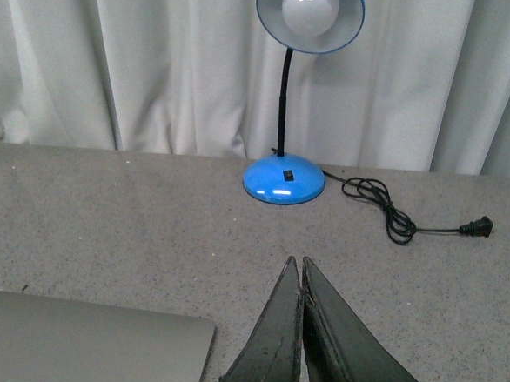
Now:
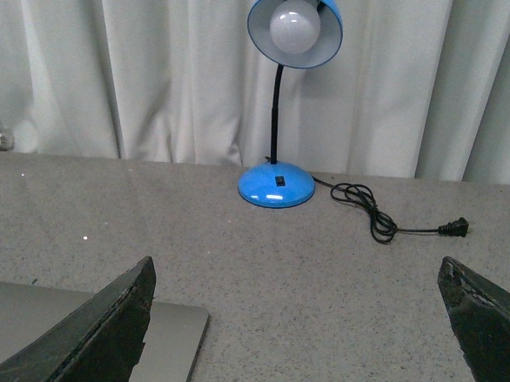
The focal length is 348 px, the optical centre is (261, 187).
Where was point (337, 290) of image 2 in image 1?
[353, 297]
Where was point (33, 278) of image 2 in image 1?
[23, 283]
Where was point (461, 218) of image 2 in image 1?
[484, 217]
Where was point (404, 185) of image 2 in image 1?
[419, 180]
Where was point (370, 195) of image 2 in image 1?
[384, 191]
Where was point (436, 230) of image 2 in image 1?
[457, 229]
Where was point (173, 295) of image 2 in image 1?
[176, 303]
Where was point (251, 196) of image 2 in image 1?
[257, 191]
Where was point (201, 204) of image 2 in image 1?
[204, 200]
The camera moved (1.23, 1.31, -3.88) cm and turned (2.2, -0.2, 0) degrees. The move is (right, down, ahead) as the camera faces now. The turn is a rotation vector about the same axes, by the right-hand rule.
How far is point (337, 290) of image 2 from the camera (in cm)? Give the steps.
Match in image 1: (353, 297)
Lens distortion: small
Without the rotation = (353, 297) rotated by (-2.2, 0.2, 0) degrees = (356, 312)
Parallax in y = 312 − 290 = 22 px
Pixels from centre = 312 − 187 = 125 px
Depth = (focal length × move down − pixels from centre × move ahead) ÷ parallax = (348 × 1.31 − 125 × (-3.88)) ÷ 22 = (455.88 − (-485)) ÷ 22 = 940.88 ÷ 22 = 42.8 cm
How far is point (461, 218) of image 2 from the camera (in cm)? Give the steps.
Match in image 1: (484, 217)
Lens distortion: small
Without the rotation = (484, 217) rotated by (-2.2, 0.2, 0) degrees = (487, 231)
Parallax in x = 487 − 461 = 26 px
Pixels from centre = 487 − 261 = 226 px
Depth = (focal length × move right − pixels from centre × move ahead) ÷ parallax = (348 × 1.23 − 226 × (-3.88)) ÷ 26 = (428.04 − (-876.88)) ÷ 26 = 1304.92 ÷ 26 = 50.2 cm
